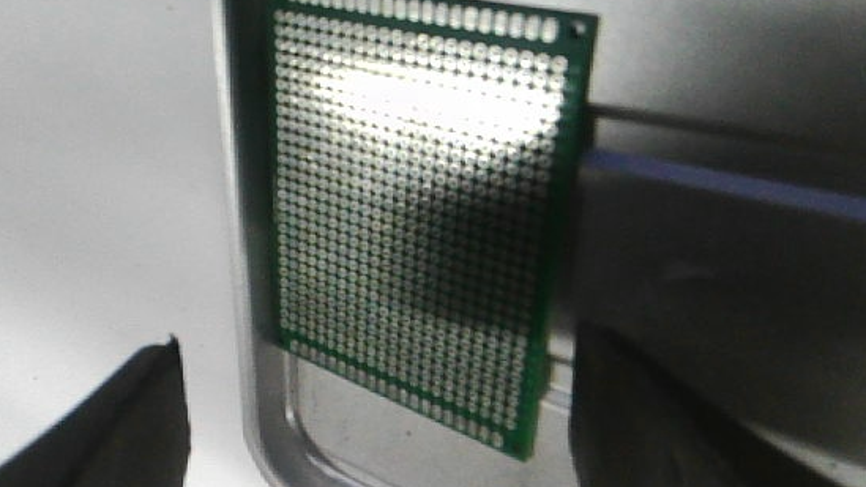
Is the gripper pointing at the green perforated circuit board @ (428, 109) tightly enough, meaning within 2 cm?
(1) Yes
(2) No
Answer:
2
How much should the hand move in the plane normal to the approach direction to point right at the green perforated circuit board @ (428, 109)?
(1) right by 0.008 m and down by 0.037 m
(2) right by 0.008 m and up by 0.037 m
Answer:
2
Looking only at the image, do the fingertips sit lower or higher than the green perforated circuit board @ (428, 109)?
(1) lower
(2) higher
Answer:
1
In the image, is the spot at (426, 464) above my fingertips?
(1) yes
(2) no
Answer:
2
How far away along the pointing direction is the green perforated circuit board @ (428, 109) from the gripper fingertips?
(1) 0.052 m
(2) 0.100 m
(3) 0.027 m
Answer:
3
